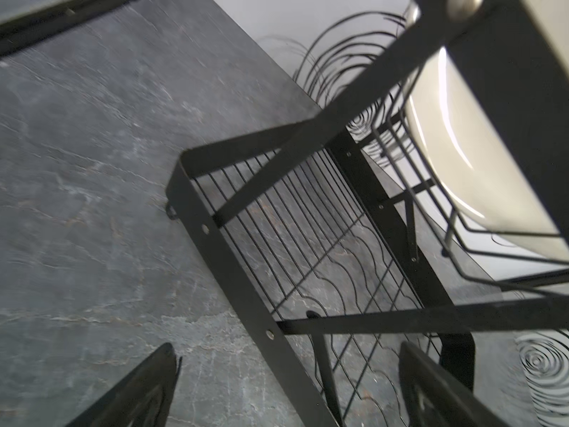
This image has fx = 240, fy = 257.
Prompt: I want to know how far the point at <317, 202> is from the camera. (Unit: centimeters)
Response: approx. 37.7 cm

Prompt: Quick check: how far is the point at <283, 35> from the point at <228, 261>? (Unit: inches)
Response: approx. 17.7 in

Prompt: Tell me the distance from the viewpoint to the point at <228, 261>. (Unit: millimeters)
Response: approx. 192 mm

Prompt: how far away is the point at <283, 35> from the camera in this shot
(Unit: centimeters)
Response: approx. 46.5 cm

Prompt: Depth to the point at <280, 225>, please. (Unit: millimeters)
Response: approx. 315 mm

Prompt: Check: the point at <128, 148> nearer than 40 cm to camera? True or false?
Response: true

